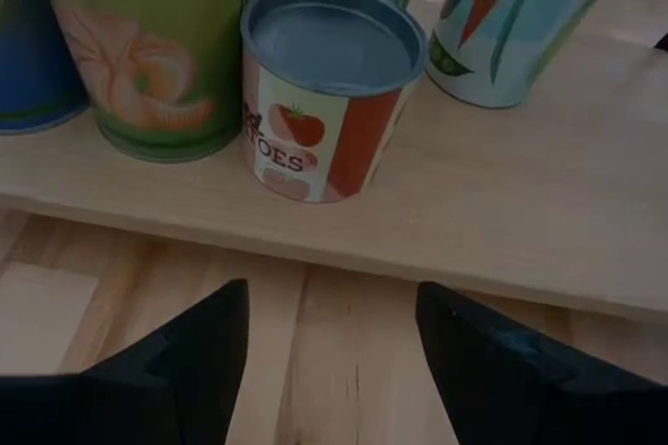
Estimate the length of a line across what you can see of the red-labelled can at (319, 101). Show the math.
Real size ≈ 5.8 cm
Edges: (244, 101), (405, 101)
Apparent size = 405 − 244 = 161 px
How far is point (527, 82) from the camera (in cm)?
21.5
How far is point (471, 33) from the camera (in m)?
0.20
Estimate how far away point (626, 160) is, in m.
0.23
